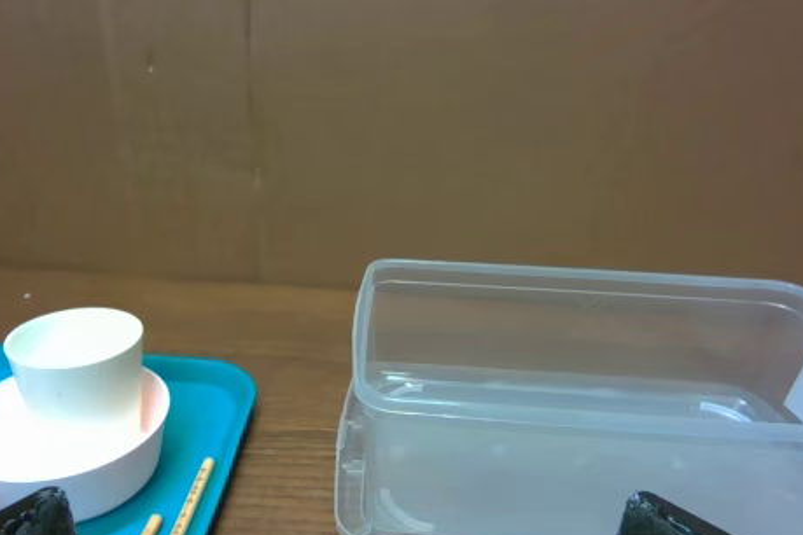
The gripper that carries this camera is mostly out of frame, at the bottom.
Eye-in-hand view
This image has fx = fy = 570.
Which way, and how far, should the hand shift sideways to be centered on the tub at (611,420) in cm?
right by 12.2
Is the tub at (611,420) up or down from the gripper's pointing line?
down
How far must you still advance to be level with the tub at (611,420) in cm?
14.5
